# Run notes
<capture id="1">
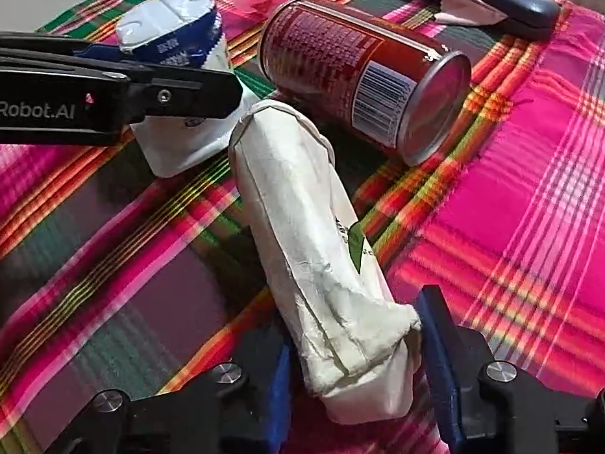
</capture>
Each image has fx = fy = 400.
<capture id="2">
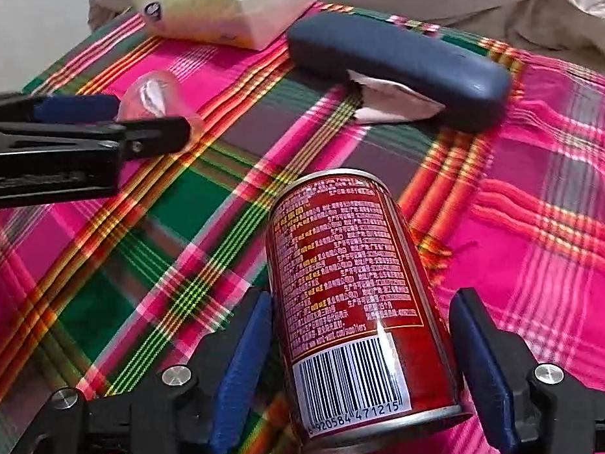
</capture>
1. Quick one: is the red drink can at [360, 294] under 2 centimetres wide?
No.
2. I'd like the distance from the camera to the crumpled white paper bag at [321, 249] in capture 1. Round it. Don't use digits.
Nine centimetres.
